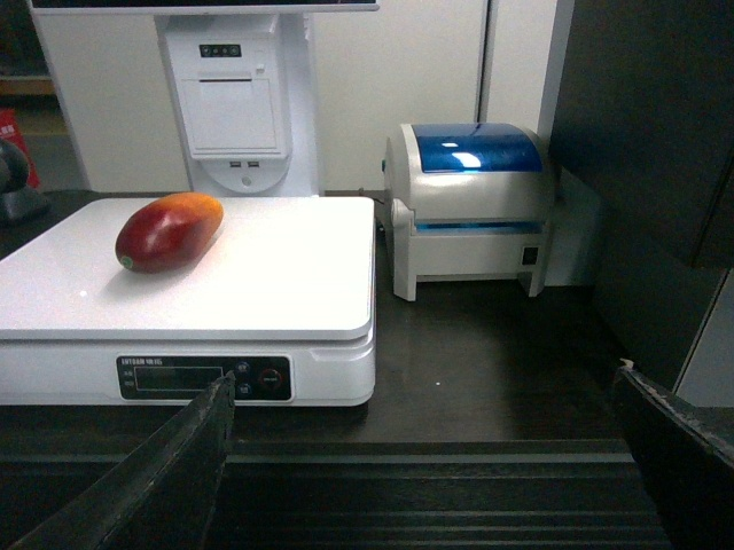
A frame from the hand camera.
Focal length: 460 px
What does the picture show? It shows a reddish fruit on a white electronic scale, with a white and blue machine nearby and dark gripper fingers in the foreground.
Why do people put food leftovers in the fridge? To keep them from spoiling quickly.
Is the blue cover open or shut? The blue cover is shut.
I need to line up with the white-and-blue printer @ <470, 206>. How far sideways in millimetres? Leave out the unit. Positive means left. -84
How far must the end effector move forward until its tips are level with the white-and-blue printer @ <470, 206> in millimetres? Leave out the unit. 379
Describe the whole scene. A red and orange oval fruit, possibly a mango or papaya, rests on the left part of a white electronic scale. To the right, behind the scale, is a white machine with a shiny blue curved cover, standing on a dark surface. Two dark gripper fingers reach in from the bottom corners.
